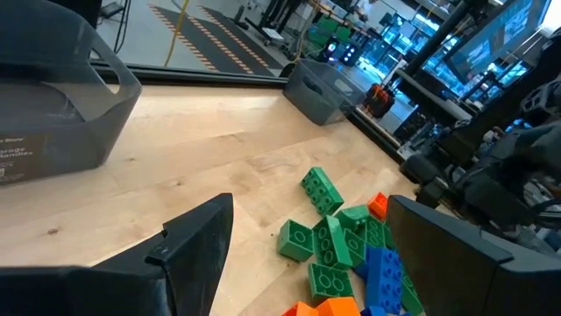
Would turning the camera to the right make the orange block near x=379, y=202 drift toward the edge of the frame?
no
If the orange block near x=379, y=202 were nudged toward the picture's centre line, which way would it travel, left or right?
left
